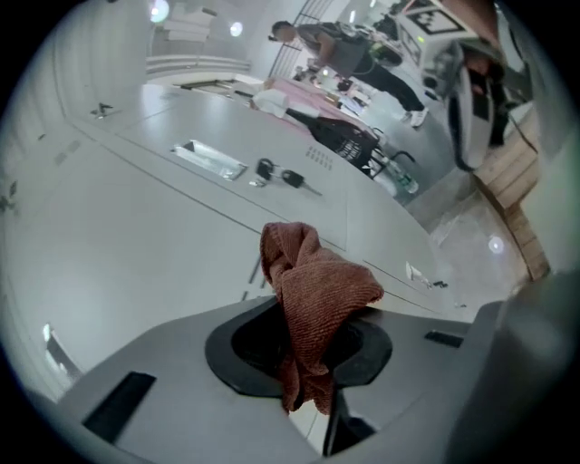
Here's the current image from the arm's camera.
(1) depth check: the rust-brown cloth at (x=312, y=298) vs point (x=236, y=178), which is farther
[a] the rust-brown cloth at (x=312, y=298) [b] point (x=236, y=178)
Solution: b
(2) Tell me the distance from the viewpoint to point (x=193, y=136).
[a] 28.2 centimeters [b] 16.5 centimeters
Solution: b
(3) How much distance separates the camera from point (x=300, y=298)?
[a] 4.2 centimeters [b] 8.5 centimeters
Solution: b
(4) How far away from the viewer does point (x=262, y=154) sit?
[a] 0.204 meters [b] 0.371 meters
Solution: a
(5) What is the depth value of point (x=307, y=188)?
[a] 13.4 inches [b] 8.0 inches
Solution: b
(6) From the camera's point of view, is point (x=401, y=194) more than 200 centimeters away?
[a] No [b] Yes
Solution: a
